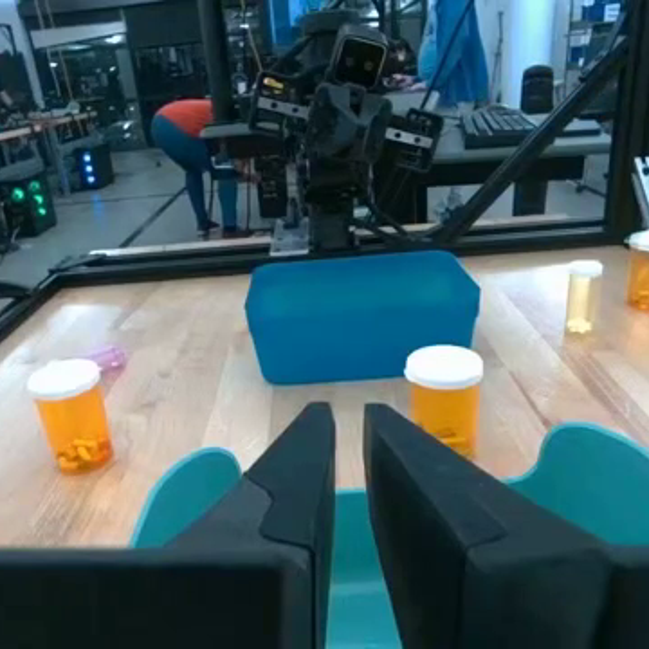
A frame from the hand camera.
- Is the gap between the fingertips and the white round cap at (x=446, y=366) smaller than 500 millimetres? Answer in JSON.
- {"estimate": true}
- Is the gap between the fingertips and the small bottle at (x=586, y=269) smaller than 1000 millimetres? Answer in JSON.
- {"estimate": true}
